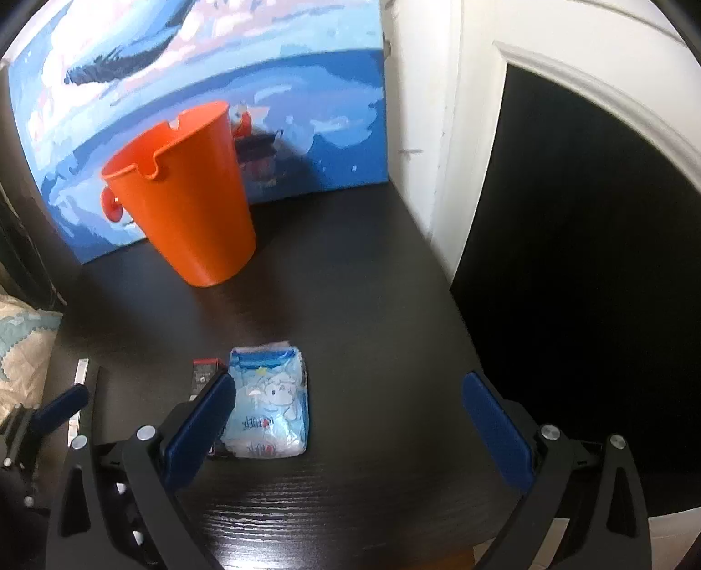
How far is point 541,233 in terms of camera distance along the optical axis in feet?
0.689

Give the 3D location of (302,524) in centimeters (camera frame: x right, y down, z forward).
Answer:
(-3.0, 14.9, 12.5)

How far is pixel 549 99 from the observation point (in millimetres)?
143

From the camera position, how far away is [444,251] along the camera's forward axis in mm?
441

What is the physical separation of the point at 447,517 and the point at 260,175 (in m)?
0.357

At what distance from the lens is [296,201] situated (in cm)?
31.8

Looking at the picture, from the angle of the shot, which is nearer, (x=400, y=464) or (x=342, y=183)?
(x=400, y=464)

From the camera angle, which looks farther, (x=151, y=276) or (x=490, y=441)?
(x=151, y=276)

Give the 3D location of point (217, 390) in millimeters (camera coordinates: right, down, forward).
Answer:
(-50, 39, 91)

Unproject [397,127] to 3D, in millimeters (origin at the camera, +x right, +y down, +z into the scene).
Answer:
(61, -206, 323)

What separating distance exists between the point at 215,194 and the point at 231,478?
0.205m

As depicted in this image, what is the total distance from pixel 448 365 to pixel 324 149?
250 mm

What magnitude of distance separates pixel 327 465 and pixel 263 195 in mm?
286

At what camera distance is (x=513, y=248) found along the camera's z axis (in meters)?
0.261

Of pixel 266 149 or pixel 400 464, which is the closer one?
pixel 400 464

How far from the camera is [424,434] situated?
16.0 centimetres

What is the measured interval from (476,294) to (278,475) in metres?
0.332

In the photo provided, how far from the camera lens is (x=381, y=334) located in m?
0.208

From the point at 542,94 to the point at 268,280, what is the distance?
0.967ft

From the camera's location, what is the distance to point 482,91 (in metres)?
0.223

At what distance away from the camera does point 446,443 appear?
0.154 m

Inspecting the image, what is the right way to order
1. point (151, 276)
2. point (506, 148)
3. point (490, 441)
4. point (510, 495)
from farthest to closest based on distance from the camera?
1. point (151, 276)
2. point (506, 148)
3. point (510, 495)
4. point (490, 441)

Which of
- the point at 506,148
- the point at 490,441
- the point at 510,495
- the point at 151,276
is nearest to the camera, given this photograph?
the point at 490,441
